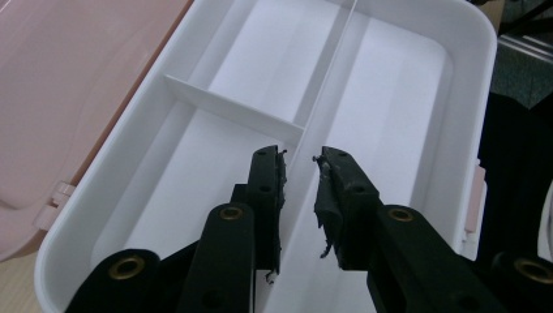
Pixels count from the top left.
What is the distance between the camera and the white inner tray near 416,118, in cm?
17.9 cm
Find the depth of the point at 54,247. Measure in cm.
11.4 cm
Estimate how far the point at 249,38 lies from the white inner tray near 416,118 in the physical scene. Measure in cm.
11.9 cm
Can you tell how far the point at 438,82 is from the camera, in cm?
18.4 cm
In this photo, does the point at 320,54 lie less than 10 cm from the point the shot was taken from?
nope
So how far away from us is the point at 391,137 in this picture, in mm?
175 mm
